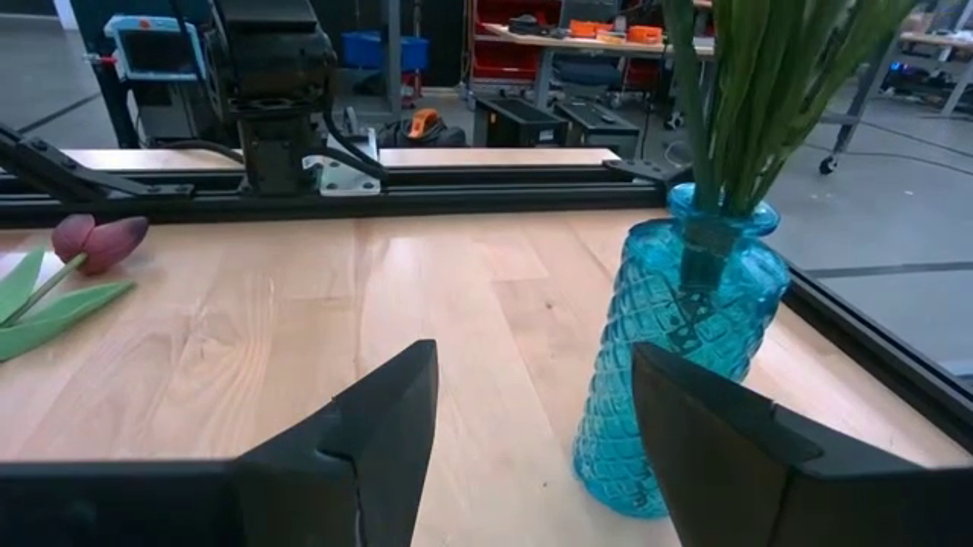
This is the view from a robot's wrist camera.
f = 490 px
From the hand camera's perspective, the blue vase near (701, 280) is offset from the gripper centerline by 3 mm up.
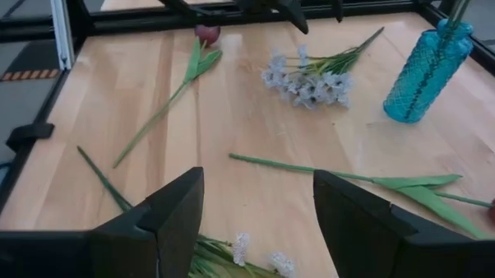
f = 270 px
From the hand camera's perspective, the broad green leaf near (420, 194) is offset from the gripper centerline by 114 mm down.
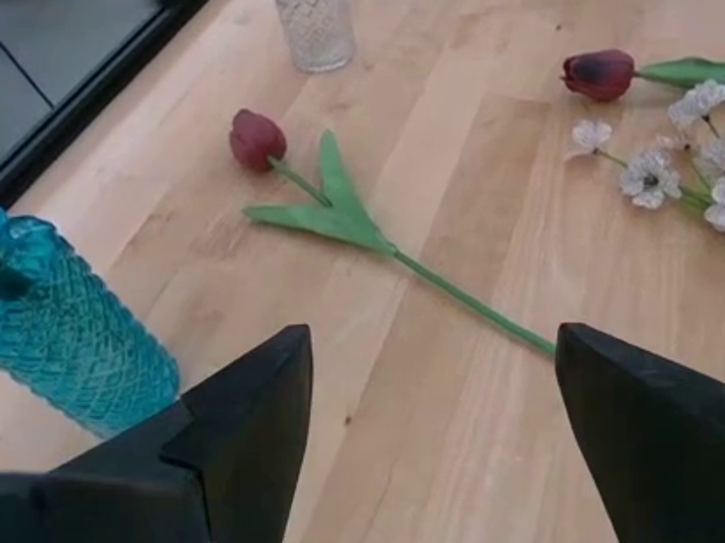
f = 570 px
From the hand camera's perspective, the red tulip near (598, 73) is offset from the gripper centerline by 42 mm up.
